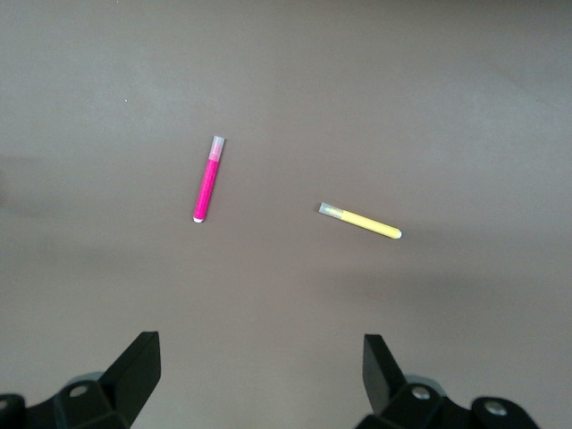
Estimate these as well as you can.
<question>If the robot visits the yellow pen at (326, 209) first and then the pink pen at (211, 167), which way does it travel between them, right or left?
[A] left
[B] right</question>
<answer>A</answer>
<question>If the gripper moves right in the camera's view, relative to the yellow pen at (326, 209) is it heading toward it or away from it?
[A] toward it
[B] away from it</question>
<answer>A</answer>
